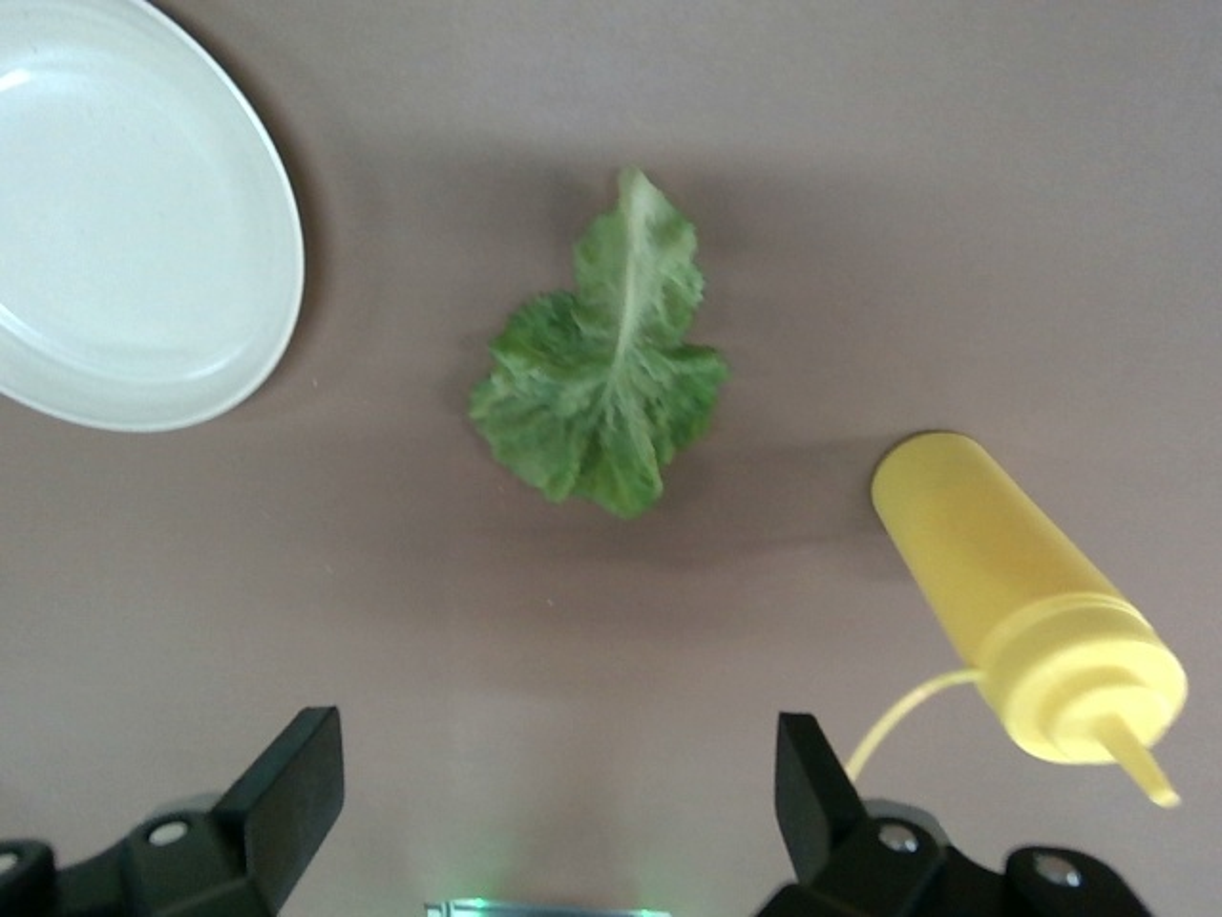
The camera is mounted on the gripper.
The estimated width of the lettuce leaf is 4.2 in.
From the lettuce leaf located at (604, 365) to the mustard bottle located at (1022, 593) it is 8.0 in.
